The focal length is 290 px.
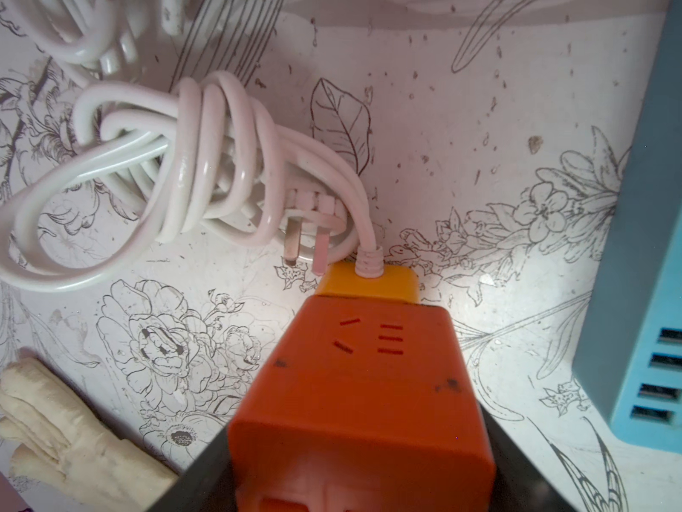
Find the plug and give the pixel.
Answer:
(365, 399)

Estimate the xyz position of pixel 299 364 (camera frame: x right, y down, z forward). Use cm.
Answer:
(-1.2, 3.0, 8.7)

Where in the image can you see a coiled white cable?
(169, 177)

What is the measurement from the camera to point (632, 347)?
97 mm

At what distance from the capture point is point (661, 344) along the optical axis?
0.09m

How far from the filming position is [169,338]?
0.21 metres

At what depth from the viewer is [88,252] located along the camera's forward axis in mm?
211

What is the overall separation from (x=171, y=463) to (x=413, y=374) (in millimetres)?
64

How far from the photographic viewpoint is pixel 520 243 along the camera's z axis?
124mm

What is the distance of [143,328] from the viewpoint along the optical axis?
21.9 cm

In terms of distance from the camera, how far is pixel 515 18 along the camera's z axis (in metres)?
0.10

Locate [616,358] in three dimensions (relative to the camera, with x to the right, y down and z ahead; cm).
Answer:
(10.6, 3.6, 10.4)

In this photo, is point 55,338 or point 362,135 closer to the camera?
point 362,135

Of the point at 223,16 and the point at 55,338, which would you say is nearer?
the point at 223,16

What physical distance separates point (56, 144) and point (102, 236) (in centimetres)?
5.6

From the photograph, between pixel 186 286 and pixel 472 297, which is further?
pixel 186 286

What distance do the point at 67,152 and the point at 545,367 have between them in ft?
0.97

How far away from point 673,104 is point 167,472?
17.3 centimetres

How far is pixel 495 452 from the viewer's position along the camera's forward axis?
0.07 meters
